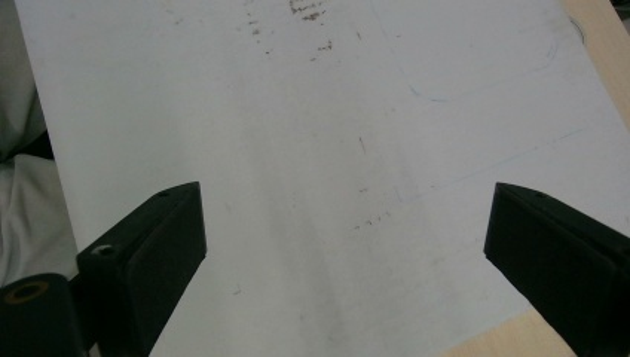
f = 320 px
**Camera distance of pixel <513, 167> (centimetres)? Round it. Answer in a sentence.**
From the lens, pixel <513, 167> is about 29 cm away.

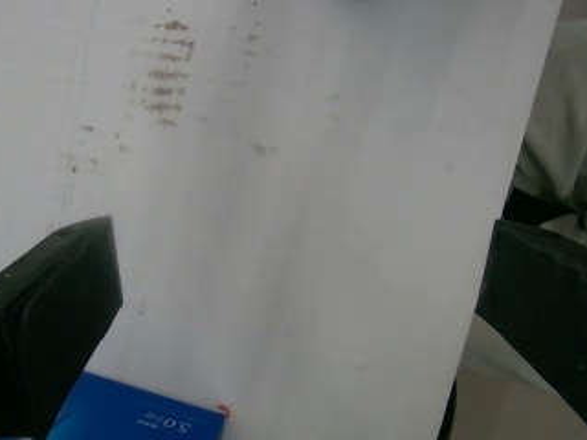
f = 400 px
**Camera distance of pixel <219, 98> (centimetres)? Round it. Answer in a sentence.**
From the lens, pixel <219, 98> is about 27 cm away.

